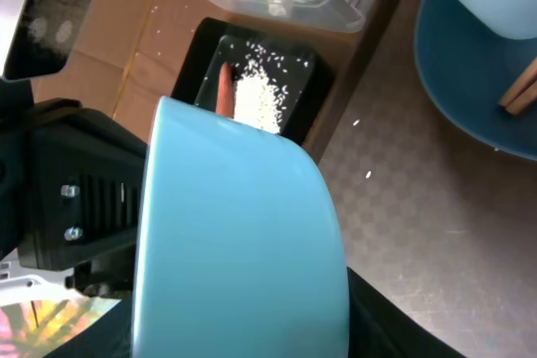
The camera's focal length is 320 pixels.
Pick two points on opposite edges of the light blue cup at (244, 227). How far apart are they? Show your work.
Physical size ≈ 4.5 cm
Edge pixels: (140, 227), (338, 227)
Size in pixels = 338 − 140 = 198 px
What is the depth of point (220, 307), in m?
0.061
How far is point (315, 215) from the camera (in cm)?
7.6
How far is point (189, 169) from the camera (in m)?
0.070
